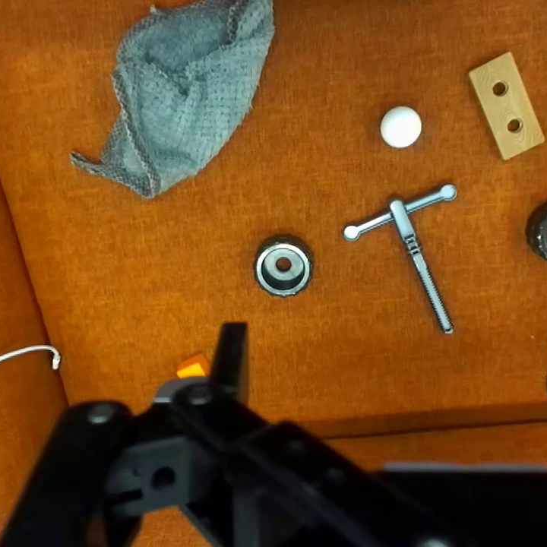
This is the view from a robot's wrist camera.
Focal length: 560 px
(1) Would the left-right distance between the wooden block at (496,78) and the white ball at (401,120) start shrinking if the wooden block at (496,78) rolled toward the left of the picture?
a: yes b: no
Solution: a: yes
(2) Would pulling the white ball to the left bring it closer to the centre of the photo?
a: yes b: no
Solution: a: yes
